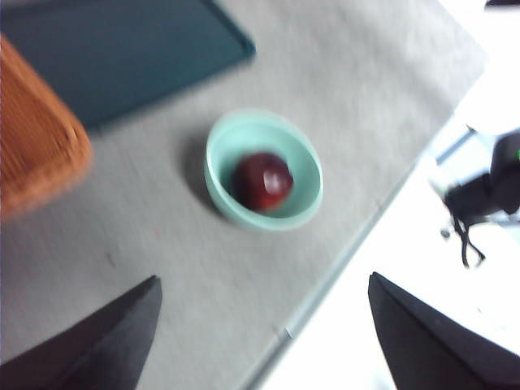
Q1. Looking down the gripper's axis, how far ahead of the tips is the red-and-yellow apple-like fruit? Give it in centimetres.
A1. 22.4

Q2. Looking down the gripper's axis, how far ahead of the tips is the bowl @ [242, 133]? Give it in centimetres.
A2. 27.4

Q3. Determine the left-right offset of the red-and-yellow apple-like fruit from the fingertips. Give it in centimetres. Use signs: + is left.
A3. +0.4

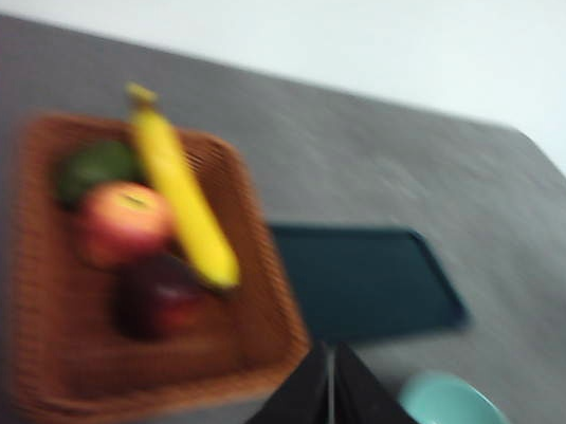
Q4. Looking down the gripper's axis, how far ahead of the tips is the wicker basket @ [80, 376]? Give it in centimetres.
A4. 18.2

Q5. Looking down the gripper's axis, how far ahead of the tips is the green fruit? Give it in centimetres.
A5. 30.8

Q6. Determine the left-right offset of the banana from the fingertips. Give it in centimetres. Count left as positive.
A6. +11.2

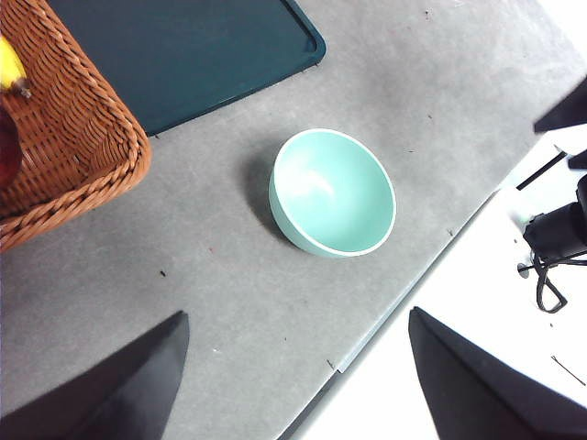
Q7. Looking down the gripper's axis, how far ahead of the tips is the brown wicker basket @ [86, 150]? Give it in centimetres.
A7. 21.0

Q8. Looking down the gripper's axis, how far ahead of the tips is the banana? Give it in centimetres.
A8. 19.5

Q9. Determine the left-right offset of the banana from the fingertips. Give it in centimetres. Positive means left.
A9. +19.6

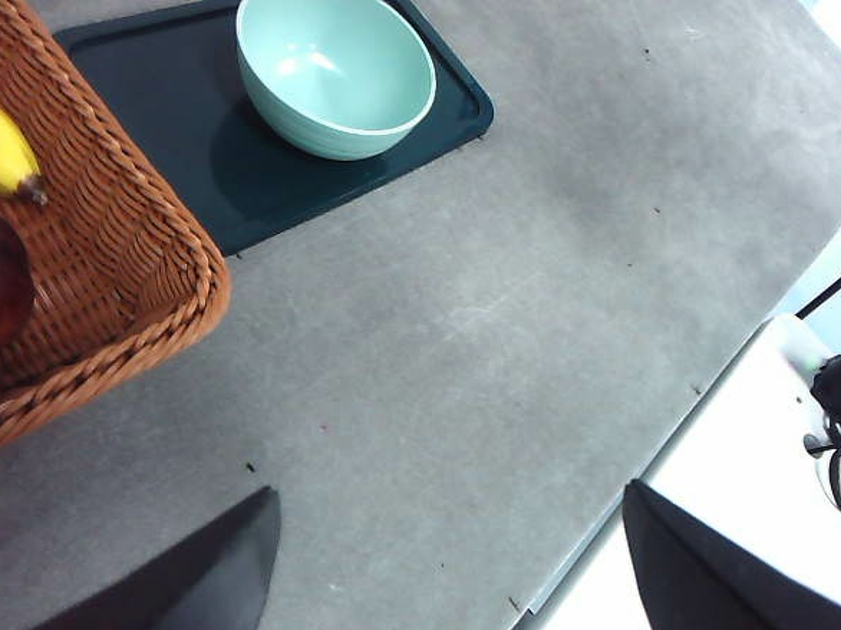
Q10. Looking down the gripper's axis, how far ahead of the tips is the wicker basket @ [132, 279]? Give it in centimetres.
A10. 21.1

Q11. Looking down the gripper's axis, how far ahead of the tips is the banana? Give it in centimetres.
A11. 19.8

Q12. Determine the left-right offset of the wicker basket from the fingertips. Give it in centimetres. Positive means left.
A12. +16.1

